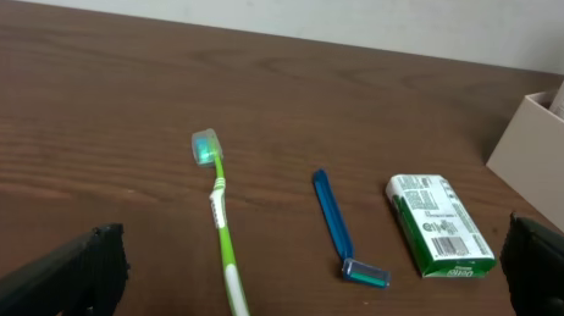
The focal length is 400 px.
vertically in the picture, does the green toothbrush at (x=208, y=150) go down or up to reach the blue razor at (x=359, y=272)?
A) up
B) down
B) down
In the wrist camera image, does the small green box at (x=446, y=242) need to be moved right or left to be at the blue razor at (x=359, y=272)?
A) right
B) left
B) left
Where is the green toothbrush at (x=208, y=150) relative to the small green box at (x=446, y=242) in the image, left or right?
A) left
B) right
A) left
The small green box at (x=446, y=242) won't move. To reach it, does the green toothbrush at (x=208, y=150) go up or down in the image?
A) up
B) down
B) down
